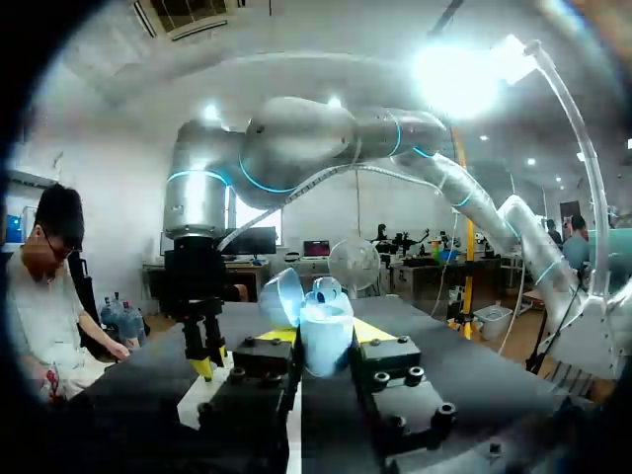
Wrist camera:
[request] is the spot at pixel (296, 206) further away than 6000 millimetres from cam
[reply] no
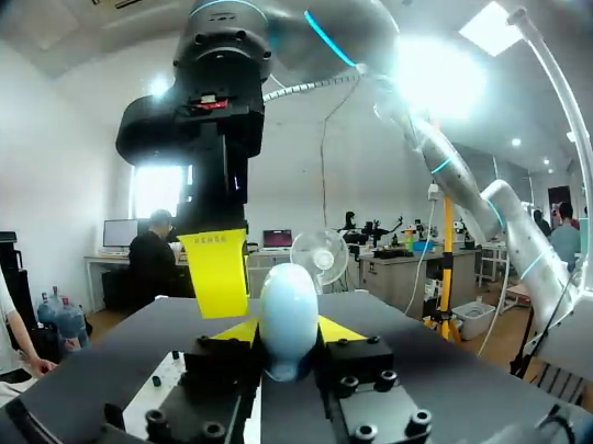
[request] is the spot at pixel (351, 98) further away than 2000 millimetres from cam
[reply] yes
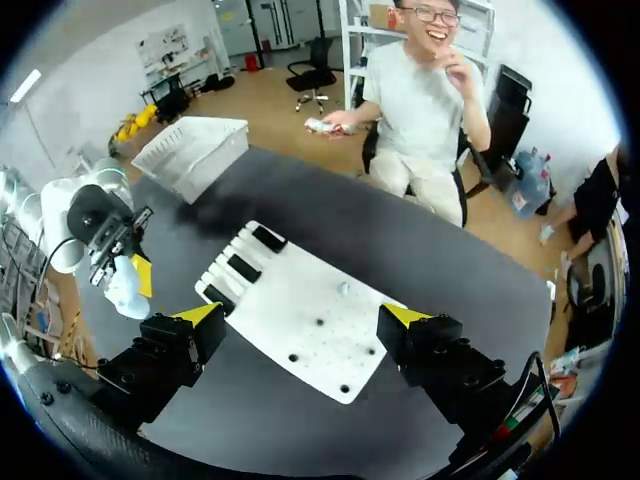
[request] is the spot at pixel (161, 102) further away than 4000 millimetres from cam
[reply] no
